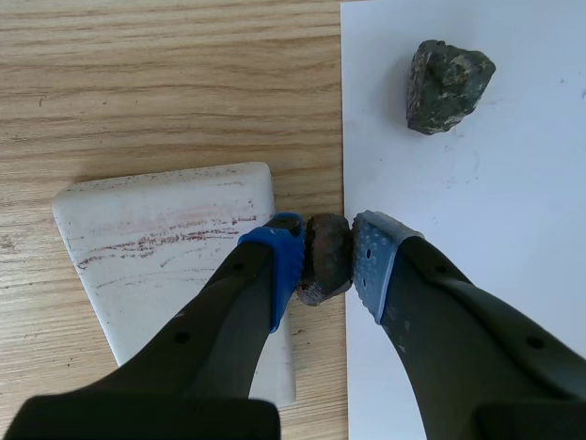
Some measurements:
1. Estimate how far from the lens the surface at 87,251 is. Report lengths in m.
0.106 m.
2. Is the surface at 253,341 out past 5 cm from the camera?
Yes.
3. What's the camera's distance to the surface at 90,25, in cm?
9.4 cm.
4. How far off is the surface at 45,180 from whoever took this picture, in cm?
10.9 cm.
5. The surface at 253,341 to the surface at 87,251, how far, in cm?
5.5 cm.
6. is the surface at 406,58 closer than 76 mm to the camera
No.
